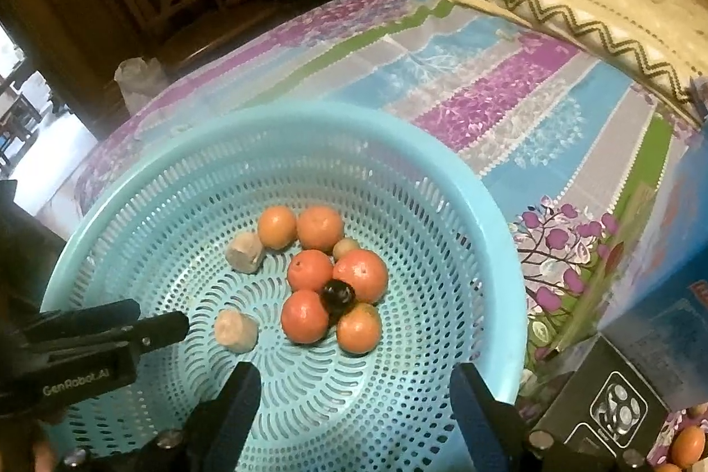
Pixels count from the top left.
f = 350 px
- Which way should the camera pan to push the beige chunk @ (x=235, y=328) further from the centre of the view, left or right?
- Right
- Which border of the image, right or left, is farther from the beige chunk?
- Right
